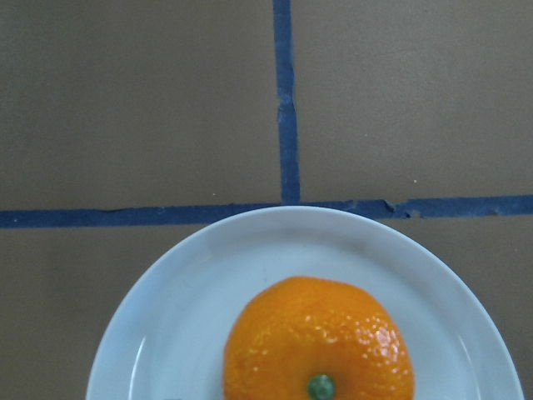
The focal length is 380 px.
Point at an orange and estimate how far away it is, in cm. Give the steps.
Position in the image: (310, 328)
Endpoints: (228, 338), (401, 338)
Size in pixels = 401 − 228 = 173 px
True size ≈ 6.6 cm
Depth = focal length × true size ÷ size in pixels = 380 × 6.6 ÷ 173 = 14.5 cm
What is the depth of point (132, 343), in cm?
17.9
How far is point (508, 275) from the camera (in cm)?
18.2
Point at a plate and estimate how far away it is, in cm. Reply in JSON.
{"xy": [161, 346], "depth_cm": 18.3}
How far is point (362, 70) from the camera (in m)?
0.205
